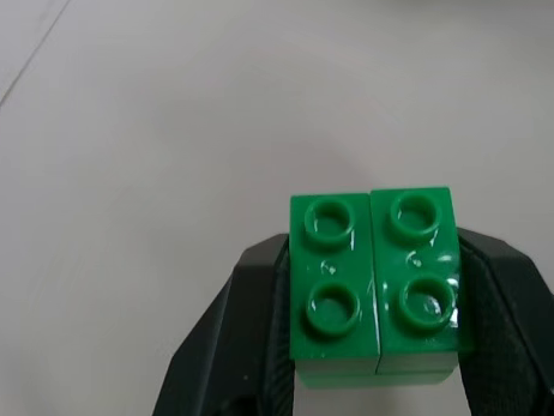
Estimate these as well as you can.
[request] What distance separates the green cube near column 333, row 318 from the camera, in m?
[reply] 0.082 m
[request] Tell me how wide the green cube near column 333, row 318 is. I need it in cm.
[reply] 1.5 cm
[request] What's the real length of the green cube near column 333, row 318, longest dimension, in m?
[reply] 0.033 m
